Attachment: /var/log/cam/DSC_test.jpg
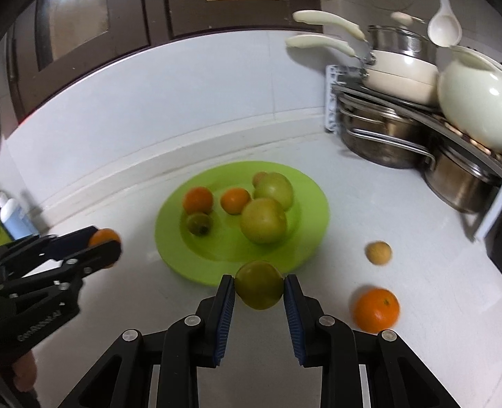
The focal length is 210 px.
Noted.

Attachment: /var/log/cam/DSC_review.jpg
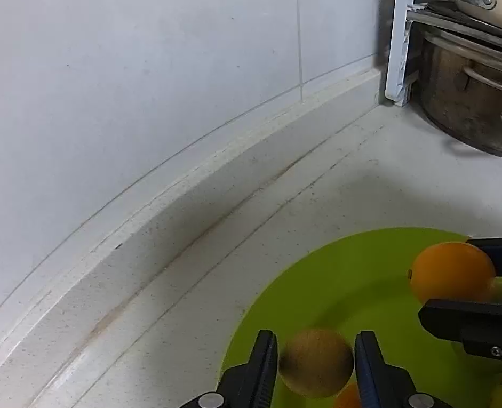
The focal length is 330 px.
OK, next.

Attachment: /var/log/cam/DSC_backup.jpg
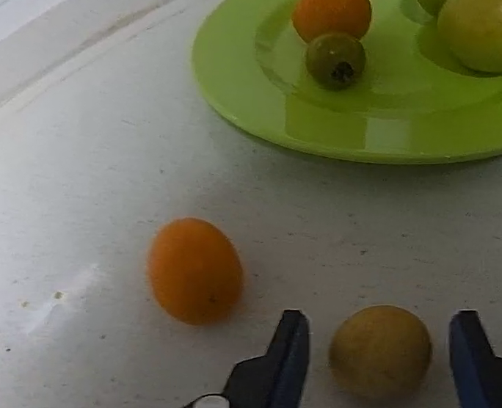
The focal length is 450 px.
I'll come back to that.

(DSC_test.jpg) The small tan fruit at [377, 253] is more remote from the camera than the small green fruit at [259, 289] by 80 mm.
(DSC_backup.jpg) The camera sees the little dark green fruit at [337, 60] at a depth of 196 mm.
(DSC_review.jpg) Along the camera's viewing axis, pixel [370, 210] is 244 mm out.
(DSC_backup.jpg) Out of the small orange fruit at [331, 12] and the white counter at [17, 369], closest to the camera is the white counter.
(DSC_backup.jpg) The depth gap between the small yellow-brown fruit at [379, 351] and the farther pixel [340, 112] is 81 mm.
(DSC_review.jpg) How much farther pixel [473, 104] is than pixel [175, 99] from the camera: 56 mm.
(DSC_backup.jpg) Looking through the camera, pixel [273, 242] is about 169 mm away.
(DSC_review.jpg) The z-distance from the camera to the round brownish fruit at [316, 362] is 101 mm.
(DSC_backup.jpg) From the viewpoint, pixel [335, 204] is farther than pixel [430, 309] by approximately 37 mm.
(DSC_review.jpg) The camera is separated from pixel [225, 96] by 232 mm.
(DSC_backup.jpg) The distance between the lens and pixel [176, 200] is 194 mm.
